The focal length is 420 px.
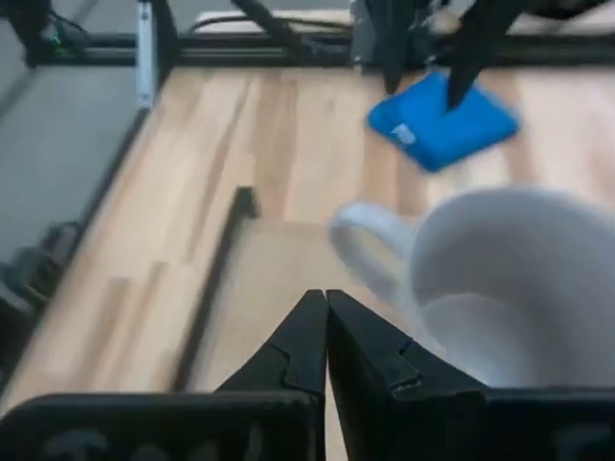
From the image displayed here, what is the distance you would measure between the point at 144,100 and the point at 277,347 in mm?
659

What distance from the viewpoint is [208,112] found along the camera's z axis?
2.042ft

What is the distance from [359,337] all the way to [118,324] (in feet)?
1.345

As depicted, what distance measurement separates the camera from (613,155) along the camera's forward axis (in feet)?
1.739

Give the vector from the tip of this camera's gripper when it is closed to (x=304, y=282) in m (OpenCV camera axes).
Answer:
(-0.007, 0.015, 0.168)

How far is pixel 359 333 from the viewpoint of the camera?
0.079 metres

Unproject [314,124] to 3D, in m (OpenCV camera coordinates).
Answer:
(0.009, -0.149, 0.591)

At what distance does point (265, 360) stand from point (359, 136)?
531 mm

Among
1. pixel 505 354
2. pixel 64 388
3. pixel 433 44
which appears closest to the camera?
pixel 505 354

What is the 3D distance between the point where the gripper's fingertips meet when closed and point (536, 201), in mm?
141

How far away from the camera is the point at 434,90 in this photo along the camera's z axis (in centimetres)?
60.0

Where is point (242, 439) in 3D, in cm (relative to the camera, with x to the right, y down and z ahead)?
(-0.6, 1.8, 3.6)

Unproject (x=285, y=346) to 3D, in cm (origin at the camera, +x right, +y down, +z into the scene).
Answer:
(-0.4, 2.0, 7.2)

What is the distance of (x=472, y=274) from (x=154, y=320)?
1.048ft

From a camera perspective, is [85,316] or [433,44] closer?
[85,316]

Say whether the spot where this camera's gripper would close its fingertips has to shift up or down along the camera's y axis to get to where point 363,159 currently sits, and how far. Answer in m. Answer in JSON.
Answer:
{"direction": "up", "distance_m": 0.112}

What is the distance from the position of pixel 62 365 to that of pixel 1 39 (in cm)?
299.2

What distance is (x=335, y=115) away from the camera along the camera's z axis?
600 mm

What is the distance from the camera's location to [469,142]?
0.535m

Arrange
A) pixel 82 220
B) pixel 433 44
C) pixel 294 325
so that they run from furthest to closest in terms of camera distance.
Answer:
pixel 433 44 > pixel 82 220 > pixel 294 325

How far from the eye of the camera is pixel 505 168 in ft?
1.725

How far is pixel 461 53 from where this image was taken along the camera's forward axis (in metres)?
0.269

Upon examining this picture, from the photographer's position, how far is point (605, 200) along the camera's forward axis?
489mm

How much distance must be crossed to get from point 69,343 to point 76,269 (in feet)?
0.303

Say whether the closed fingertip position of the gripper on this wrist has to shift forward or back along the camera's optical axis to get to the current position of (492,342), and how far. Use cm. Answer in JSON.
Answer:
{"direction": "forward", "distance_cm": 12.8}

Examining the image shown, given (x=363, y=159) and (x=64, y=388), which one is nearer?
(x=64, y=388)

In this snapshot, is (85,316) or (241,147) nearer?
(85,316)
